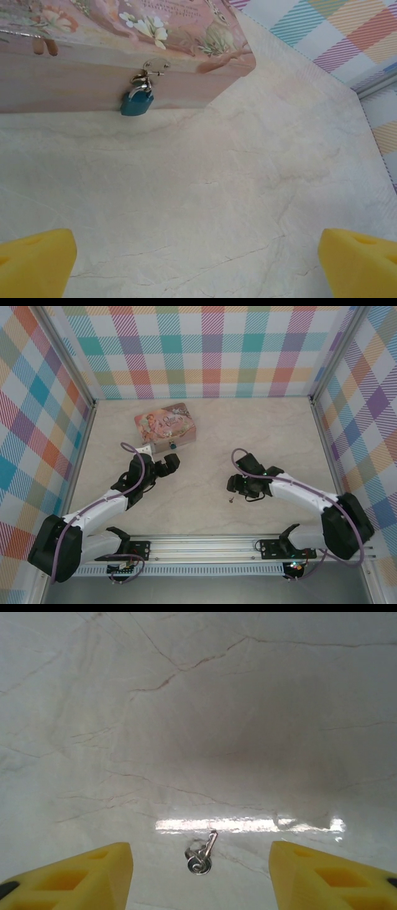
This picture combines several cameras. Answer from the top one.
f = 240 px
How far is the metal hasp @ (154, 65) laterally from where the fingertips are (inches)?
Roughly 1.2 inches to the left.
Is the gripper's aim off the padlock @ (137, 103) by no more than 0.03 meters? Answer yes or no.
no
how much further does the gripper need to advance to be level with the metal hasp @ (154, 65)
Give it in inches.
The metal hasp @ (154, 65): 4.7 inches.
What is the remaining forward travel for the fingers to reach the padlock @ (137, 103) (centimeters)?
13.6 centimeters in the pointing direction.
